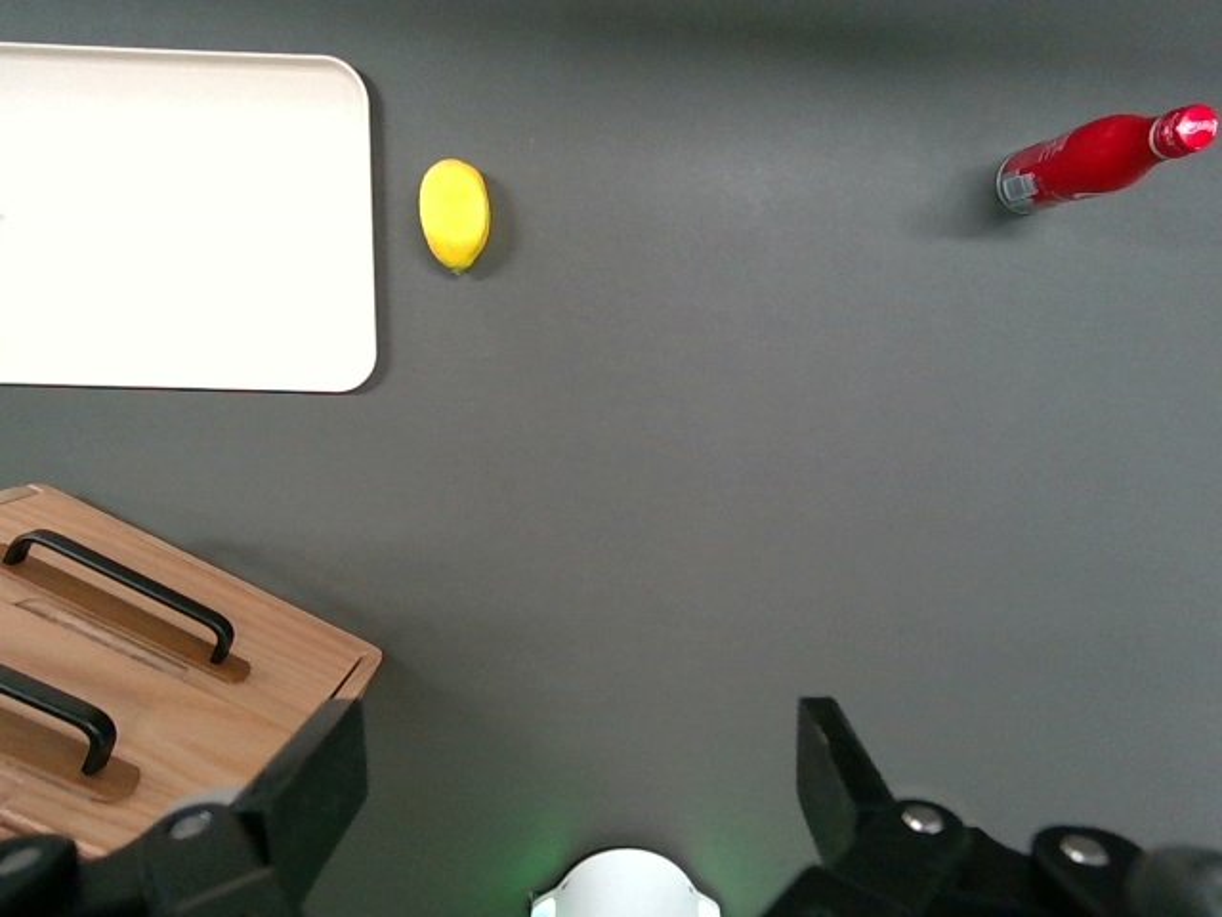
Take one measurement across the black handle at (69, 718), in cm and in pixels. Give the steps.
Physical size ~ 6.5 cm
Opposite edges: (24, 674), (109, 757)
Size in the image = sqrt((109 - 24)**2 + (757 - 674)**2) = 119 px
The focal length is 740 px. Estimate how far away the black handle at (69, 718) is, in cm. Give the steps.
Distance from the camera = focal length * physical size / size in the image = 740 * 6.5 / 119 = 40.4 cm
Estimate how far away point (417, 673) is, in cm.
69.1
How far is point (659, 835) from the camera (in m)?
0.729
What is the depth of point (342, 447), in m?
0.648
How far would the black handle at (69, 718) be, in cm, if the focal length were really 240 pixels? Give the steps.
Distance from the camera = focal length * physical size / size in the image = 240 * 6.5 / 119 = 13.1 cm
